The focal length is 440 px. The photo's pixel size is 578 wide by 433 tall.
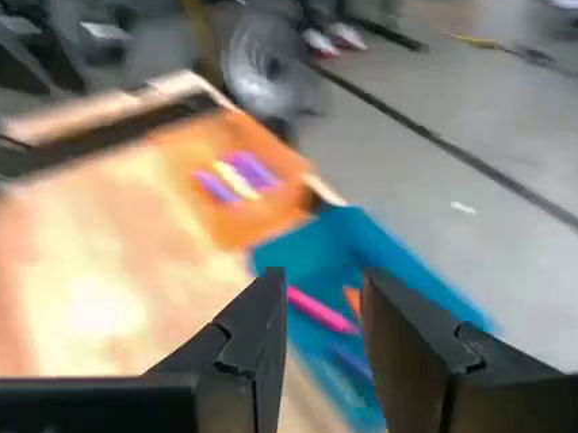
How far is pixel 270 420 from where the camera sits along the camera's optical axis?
80 mm

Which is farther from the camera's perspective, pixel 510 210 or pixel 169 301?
pixel 510 210

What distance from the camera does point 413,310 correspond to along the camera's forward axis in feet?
0.262

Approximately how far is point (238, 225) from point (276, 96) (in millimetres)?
1778

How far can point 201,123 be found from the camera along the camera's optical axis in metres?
0.582

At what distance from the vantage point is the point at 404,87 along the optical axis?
2.539 metres

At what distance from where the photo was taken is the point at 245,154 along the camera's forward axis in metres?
0.595

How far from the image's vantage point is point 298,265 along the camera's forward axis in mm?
441

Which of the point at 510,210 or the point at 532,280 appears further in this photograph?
the point at 510,210

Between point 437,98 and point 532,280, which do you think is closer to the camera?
point 532,280

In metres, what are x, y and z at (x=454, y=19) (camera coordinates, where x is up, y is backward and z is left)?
(1.507, -3.320, -1.261)

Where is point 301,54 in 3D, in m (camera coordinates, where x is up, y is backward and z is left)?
(0.800, -2.151, -0.060)

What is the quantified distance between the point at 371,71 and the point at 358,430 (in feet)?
8.698

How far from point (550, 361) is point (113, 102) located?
51.26 inches

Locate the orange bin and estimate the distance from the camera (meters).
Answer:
[237,186], 0.551 meters

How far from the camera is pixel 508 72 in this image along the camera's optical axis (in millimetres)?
2620

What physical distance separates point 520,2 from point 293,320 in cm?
406.7

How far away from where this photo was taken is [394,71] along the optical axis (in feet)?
8.864
